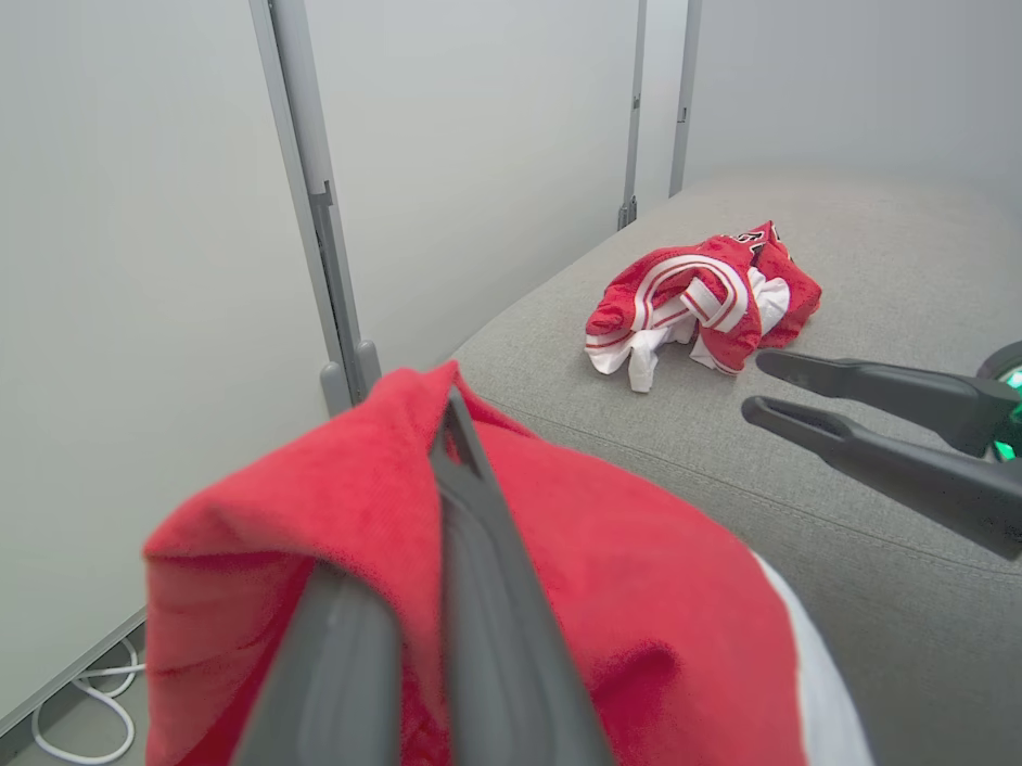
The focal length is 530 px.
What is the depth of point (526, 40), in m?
0.98
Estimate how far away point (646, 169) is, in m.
1.48
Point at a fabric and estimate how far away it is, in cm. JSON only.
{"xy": [725, 286], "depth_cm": 41.7}
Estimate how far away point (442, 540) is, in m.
0.07
